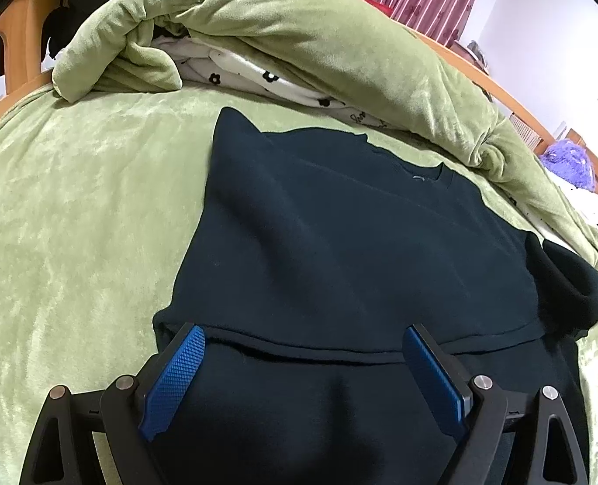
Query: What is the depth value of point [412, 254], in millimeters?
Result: That's 236 millimeters.
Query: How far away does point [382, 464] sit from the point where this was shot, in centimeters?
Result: Point [382, 464] sits about 11.3 centimeters away.
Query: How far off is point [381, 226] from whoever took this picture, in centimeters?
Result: 24.8 centimeters, roughly.
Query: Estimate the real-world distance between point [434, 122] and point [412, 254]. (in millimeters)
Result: That's roughly 328 millimeters.
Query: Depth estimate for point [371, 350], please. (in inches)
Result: Roughly 6.4 inches from the viewpoint.
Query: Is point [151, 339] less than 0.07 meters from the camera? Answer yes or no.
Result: no
